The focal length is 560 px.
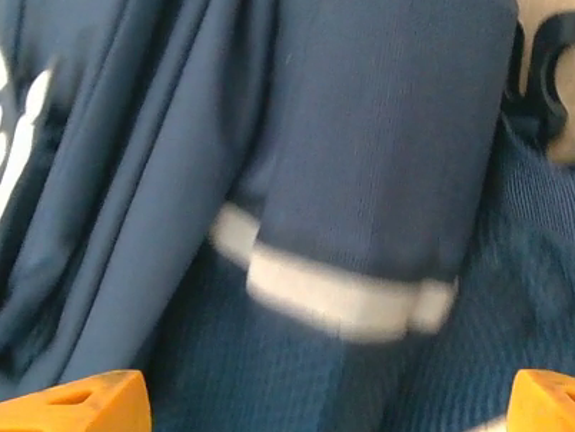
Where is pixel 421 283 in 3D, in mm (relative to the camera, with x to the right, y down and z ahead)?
(30, 15, 127)

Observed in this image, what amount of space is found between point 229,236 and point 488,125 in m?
0.070

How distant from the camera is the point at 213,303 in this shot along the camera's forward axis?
14.7cm

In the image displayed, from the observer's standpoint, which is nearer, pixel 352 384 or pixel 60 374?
pixel 352 384

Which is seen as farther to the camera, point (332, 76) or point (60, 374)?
point (60, 374)

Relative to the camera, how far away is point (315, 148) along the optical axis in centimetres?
12.1

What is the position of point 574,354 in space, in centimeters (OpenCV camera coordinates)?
(7.1, 3.4, 13.5)

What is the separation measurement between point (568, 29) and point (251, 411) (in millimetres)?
128

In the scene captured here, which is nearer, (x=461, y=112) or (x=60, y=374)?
(x=461, y=112)

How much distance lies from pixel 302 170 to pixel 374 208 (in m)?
0.018

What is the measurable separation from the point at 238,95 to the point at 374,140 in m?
0.041

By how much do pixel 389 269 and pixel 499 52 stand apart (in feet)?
0.181

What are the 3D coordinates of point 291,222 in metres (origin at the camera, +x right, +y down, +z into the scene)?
(0.001, 0.001, 0.124)

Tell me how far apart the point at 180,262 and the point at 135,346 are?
0.025 meters

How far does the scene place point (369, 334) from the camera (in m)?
0.122

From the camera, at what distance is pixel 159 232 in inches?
5.65

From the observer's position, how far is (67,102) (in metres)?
0.172

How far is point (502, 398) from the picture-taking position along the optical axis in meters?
0.151

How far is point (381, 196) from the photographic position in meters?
0.118

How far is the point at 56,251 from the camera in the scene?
0.161 m

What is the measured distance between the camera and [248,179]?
0.477ft
